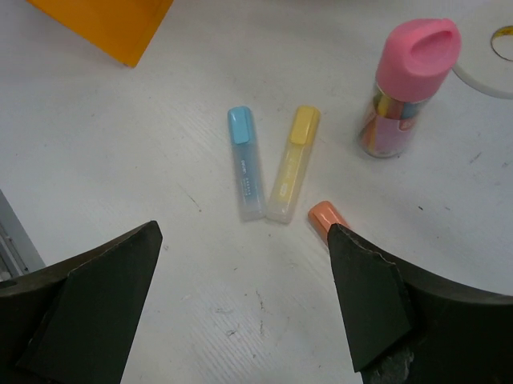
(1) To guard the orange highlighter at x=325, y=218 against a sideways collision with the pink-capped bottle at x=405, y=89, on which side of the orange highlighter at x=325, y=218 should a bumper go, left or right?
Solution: right
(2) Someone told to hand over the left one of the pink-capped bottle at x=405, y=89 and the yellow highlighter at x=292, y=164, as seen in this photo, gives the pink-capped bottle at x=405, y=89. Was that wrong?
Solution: yes
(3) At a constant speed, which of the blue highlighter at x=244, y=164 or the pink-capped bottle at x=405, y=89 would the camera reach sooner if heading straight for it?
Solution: the pink-capped bottle
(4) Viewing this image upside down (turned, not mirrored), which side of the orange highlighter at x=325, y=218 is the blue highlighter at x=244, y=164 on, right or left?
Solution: right
